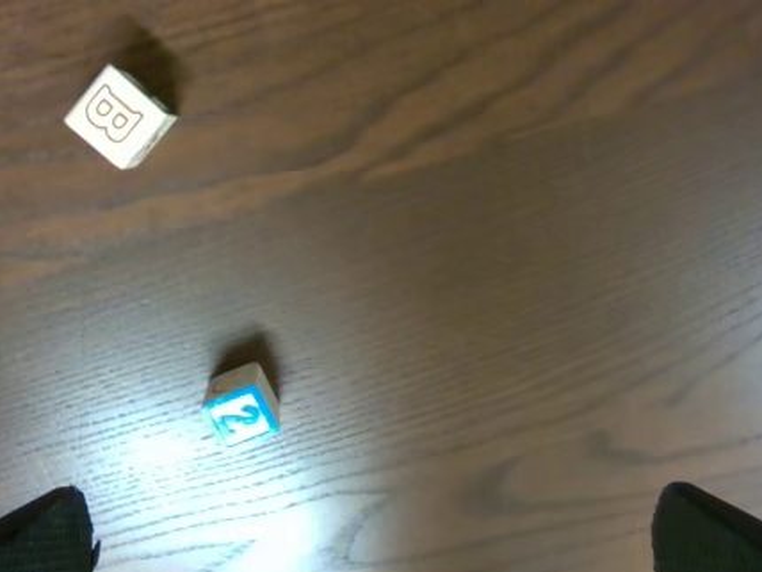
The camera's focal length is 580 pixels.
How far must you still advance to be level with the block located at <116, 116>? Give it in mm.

The along-axis distance from the fingertips to the block located at <116, 116> works out to 176 mm.

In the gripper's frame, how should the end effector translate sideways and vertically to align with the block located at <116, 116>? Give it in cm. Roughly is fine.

Aligning the claw with the block located at <116, 116> in the gripper's frame takes 10 cm to the left and 5 cm up.

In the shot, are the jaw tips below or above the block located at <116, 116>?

In the shot, the jaw tips are below the block located at <116, 116>.

